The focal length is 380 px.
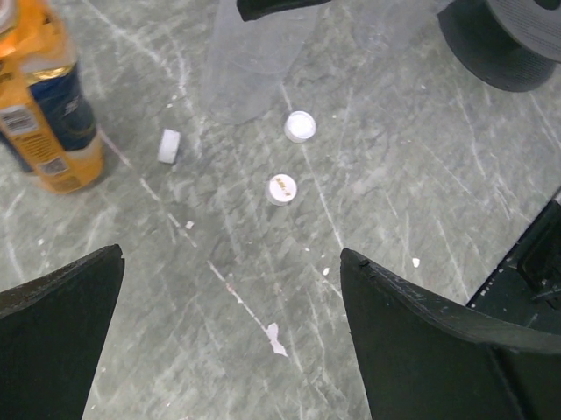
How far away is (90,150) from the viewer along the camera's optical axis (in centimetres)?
27.5

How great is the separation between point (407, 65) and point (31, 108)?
1.404ft

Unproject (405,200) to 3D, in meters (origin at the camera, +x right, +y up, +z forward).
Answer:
(0.138, 0.010, 0.434)

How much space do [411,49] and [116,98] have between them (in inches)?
14.26

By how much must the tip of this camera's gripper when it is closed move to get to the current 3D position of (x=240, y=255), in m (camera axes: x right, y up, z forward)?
(-0.018, -0.025, 0.211)

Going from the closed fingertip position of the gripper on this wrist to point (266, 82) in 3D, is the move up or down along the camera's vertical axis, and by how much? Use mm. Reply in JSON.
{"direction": "up", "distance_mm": 126}

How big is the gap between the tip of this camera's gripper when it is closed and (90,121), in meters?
0.18

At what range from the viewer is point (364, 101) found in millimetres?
447

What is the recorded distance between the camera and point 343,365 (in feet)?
1.21

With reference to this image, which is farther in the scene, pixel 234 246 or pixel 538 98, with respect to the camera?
pixel 538 98

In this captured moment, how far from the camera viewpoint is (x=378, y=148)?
17.27 inches

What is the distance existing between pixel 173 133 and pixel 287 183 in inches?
4.76

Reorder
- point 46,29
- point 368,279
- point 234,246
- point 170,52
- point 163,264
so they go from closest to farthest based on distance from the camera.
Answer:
point 368,279 < point 46,29 < point 163,264 < point 234,246 < point 170,52

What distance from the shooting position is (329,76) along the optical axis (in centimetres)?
43.9

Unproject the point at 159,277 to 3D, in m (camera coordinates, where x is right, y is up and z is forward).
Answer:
(-0.109, -0.061, 0.330)

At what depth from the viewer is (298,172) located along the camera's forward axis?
39.9cm

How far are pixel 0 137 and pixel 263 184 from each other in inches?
9.07

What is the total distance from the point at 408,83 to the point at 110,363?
44.4 cm

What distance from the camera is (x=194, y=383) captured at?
32.0cm

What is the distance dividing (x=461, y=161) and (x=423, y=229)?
10.7 centimetres

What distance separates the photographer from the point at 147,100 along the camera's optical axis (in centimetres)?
36.2

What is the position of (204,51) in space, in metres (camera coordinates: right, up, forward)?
(-0.080, 0.168, 0.395)

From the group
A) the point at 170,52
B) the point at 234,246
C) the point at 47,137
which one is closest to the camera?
the point at 47,137

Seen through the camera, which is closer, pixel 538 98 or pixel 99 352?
pixel 99 352

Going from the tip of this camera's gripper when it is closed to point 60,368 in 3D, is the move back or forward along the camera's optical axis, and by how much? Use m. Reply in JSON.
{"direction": "back", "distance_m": 0.051}

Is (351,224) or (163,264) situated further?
(351,224)

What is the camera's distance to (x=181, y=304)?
13.04 inches
